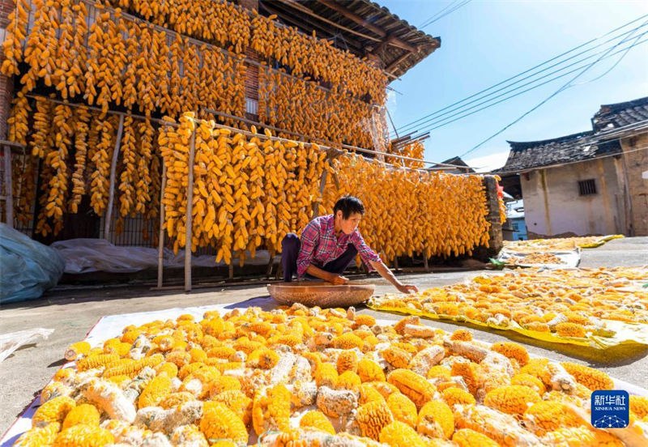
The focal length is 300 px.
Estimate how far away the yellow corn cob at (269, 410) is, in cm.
86.6
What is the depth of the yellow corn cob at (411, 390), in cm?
97.6
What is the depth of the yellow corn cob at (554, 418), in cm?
79.5
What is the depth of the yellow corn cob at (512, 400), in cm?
87.9
